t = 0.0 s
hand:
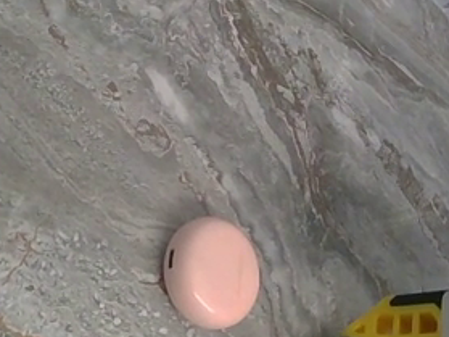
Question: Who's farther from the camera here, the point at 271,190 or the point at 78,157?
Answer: the point at 271,190

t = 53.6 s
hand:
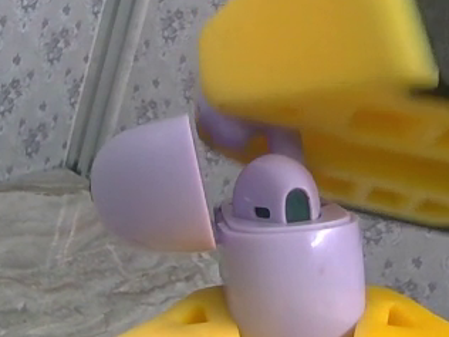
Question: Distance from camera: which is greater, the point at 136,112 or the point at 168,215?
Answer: the point at 136,112

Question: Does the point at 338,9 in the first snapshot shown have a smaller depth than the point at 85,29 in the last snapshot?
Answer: yes

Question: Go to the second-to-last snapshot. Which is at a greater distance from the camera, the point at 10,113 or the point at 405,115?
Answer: the point at 405,115

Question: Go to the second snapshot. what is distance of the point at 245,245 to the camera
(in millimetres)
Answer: approximately 75mm

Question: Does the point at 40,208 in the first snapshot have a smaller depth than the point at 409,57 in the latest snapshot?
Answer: no

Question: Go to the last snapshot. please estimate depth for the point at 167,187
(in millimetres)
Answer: approximately 76mm

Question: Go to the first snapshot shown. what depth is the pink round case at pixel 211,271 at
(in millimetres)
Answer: approximately 277mm

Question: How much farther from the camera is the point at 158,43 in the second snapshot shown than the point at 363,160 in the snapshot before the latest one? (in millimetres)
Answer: 333mm

